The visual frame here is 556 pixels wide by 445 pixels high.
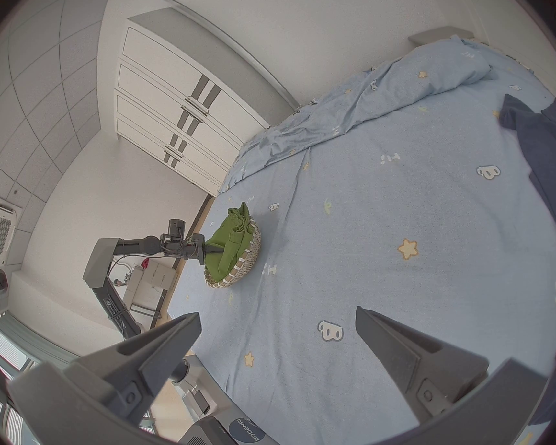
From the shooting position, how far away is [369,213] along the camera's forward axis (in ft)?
1.104

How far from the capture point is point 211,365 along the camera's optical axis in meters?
0.399

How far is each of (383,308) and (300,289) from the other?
17.9 cm

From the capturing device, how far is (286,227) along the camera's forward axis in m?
0.505

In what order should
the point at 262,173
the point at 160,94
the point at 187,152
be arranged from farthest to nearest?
1. the point at 187,152
2. the point at 160,94
3. the point at 262,173

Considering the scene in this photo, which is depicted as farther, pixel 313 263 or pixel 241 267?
pixel 241 267

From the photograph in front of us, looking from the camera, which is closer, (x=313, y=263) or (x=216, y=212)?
(x=313, y=263)

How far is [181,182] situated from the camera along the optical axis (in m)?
3.035

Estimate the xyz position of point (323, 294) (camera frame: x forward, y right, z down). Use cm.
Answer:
(31.6, 9.2, 14.4)

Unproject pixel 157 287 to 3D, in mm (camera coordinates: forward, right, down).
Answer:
(2704, -2376, 1258)

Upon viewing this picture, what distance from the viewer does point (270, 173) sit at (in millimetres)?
801

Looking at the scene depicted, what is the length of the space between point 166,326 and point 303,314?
0.315m

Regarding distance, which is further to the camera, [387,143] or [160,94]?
[160,94]

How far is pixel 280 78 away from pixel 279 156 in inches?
43.65

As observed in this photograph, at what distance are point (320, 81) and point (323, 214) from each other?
58.66 inches

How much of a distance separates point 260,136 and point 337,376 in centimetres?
129.2

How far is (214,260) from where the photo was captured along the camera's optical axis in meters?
0.504

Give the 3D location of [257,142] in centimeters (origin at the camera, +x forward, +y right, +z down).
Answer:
(107.7, -13.6, -54.0)

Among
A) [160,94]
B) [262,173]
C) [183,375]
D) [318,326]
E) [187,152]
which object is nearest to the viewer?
[318,326]

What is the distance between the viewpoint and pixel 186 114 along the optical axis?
4.131ft

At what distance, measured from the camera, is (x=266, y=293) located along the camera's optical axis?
41.8cm

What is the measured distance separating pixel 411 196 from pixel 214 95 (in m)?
1.425

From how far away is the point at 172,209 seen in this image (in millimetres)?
2920
